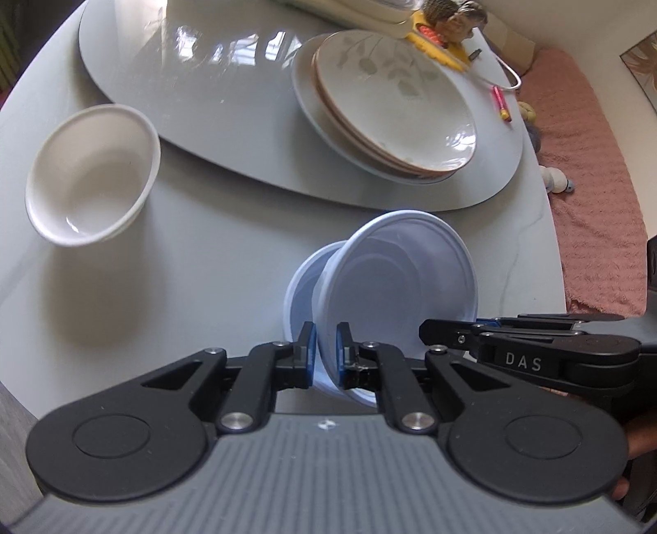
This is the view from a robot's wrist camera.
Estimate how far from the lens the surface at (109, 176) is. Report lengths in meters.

0.213 meters.

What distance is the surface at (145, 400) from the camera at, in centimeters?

6.0 centimeters.

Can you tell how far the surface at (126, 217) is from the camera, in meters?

0.176 meters.

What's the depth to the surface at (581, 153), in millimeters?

1110 millimeters.

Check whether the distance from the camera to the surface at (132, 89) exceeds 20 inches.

No.

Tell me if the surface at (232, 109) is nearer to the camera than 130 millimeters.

No.

